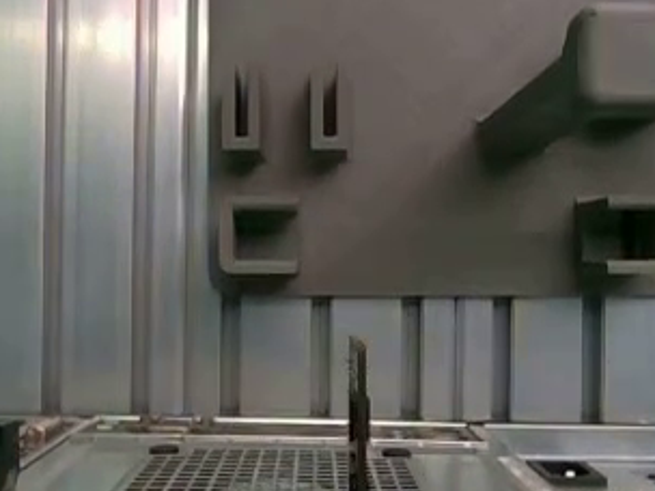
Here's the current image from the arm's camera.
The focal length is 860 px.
Query: Which sits in front relative to the camera, the spot at pixel [345, 489] or the fixture plate seen at [453, 76]?
Result: Looks like the spot at pixel [345, 489].
Query: What's the distance from my viewpoint to the spot at pixel [326, 35]? In inches, please.
Result: That's 14.6 inches.
Query: Along the viewing direction, how far away is the spot at pixel [199, 65]? In inches, please.
Result: Its depth is about 14.7 inches.
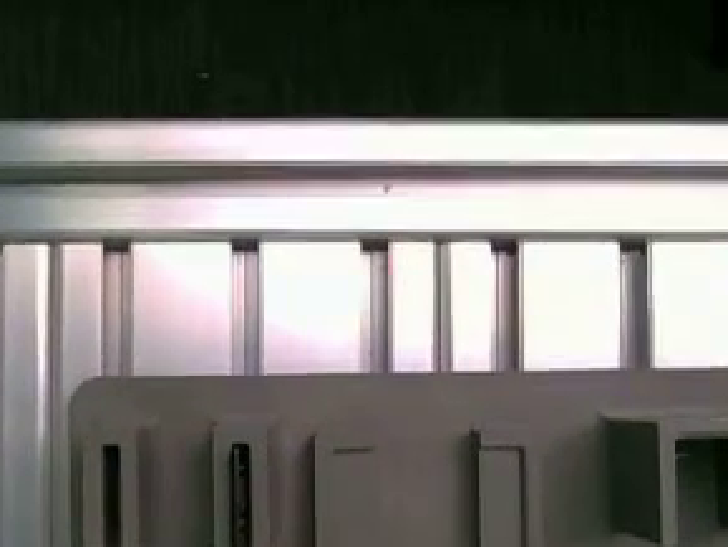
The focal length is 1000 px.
Query: Which sits in front relative to the camera, the spot at pixel [273, 283] or the spot at pixel [449, 94]?
Result: Looks like the spot at pixel [273, 283].
Query: What's the distance from my viewpoint to the spot at pixel [442, 454]? In inches, please.
Result: That's 11.7 inches.
Query: Along the viewing direction, how far away is the spot at pixel [505, 384]? In inches, please.
Result: Its depth is about 11.9 inches.
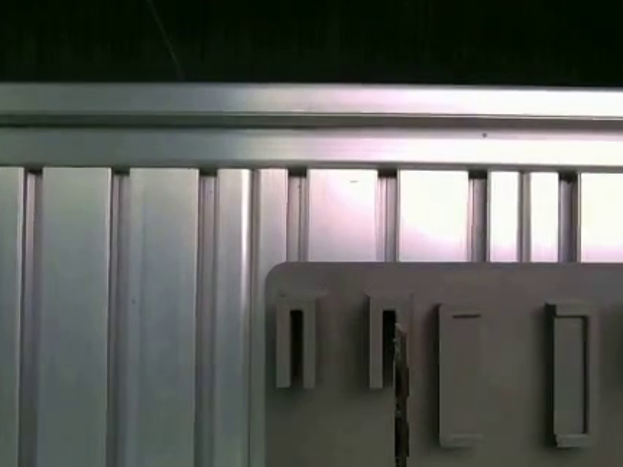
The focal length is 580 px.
Query: Which sits in front relative to the camera, the spot at pixel [83, 417] or the spot at pixel [620, 35]?
Result: Looks like the spot at pixel [83, 417].
Query: What's the distance from my viewpoint to the spot at pixel [269, 223]? In inches, please.
Result: That's 10.0 inches.
Query: Along the viewing direction, how far away is the spot at pixel [581, 414]? In inches, please.
Result: Its depth is about 8.6 inches.
